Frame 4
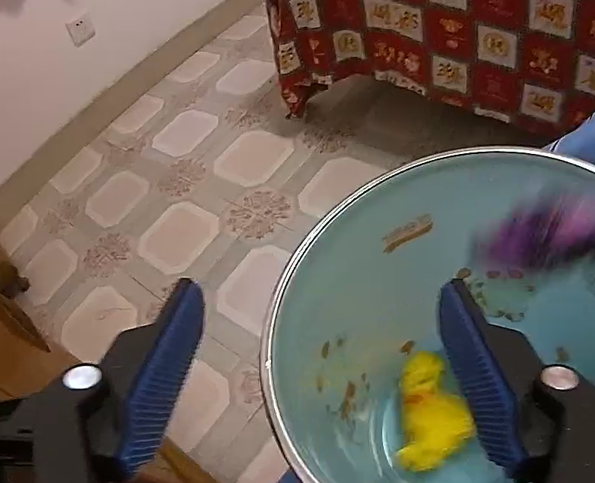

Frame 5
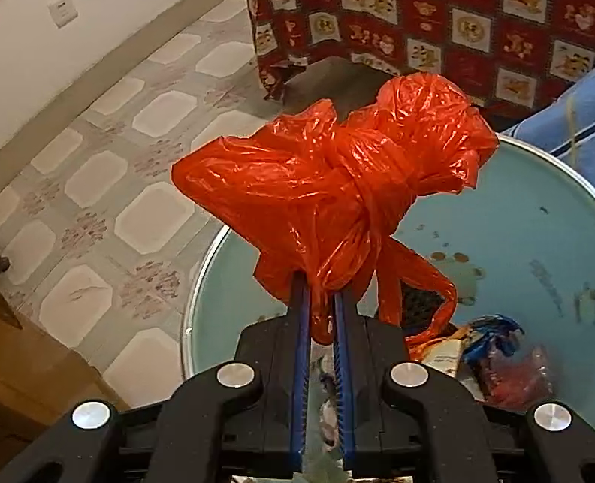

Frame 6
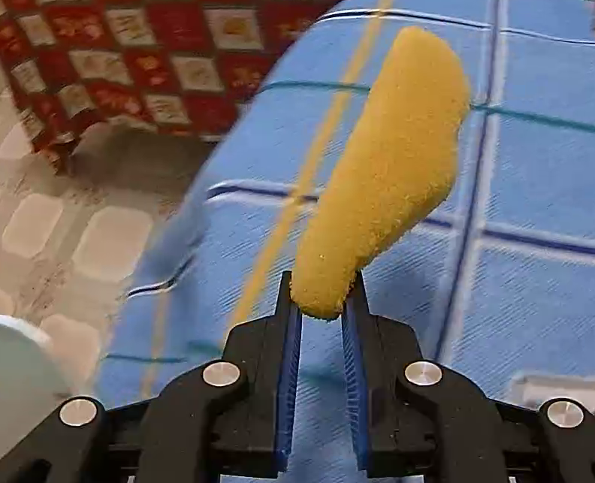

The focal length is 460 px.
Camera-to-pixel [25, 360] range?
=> Approx. 278 millimetres.
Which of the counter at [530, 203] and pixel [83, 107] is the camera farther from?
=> Pixel [83, 107].
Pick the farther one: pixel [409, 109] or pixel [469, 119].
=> Pixel [469, 119].
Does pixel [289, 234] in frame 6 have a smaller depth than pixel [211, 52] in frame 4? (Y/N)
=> Y.
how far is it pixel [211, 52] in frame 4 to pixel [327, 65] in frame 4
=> Approx. 823 millimetres.
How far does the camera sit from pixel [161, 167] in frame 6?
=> Approx. 1118 millimetres.
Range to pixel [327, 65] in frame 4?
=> Approx. 1043 millimetres.
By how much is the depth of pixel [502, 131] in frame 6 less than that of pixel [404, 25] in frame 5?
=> 605 millimetres.
